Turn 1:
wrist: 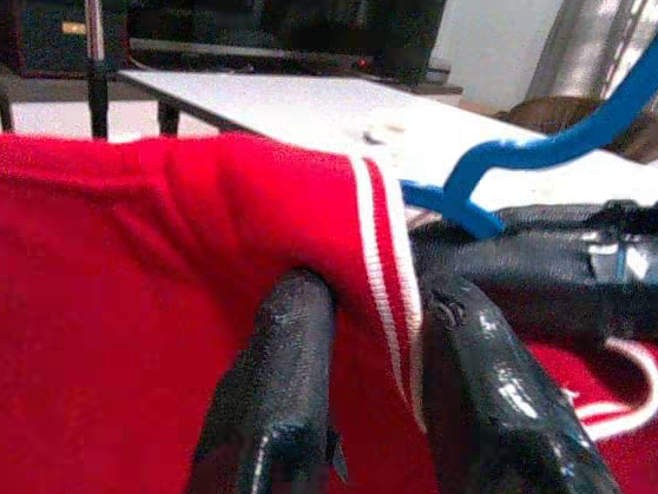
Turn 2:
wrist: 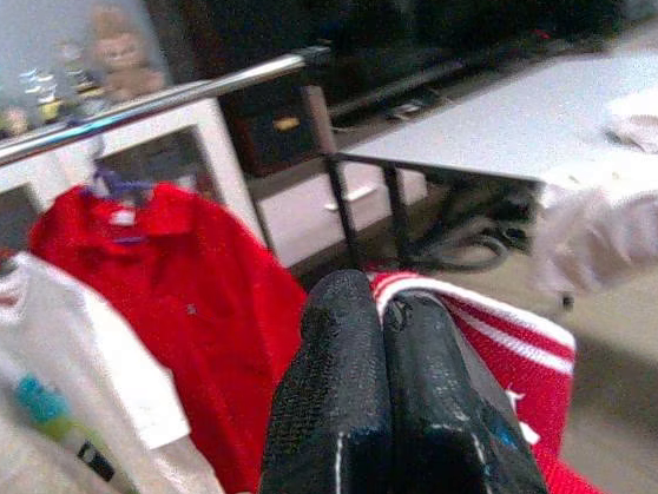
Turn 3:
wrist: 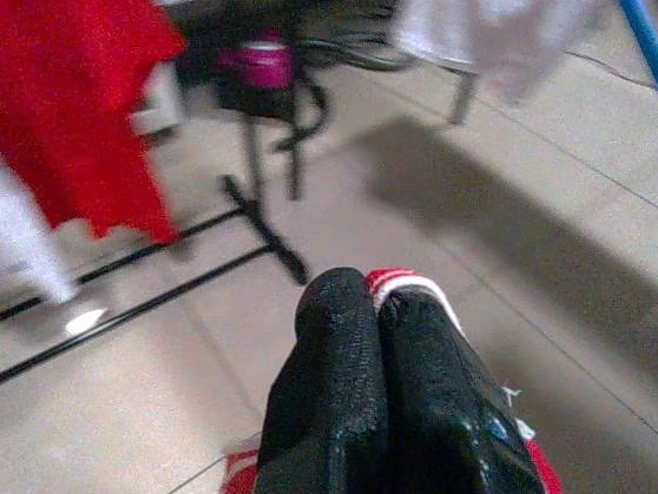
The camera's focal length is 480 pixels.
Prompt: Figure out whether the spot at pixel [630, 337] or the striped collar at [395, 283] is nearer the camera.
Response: striped collar at [395, 283]

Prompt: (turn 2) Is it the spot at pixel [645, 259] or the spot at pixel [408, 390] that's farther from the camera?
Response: spot at pixel [645, 259]

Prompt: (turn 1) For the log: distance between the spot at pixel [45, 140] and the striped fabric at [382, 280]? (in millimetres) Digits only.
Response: 85

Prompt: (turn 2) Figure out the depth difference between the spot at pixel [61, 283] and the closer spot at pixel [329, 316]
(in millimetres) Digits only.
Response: 396

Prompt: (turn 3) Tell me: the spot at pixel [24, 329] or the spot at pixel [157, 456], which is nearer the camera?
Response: spot at pixel [157, 456]

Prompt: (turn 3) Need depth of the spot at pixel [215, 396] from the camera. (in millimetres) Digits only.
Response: 779

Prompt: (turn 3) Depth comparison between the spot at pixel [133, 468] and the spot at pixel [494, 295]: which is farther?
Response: spot at pixel [494, 295]

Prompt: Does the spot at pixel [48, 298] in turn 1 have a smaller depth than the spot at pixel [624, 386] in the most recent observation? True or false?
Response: True

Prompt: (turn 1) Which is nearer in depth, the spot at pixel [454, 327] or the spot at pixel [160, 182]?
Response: spot at pixel [454, 327]

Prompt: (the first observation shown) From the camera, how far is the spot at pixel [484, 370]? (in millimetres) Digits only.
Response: 65

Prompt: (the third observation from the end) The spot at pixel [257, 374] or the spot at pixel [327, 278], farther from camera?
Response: spot at pixel [327, 278]

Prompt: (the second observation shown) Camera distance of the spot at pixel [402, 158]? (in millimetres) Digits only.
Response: 789

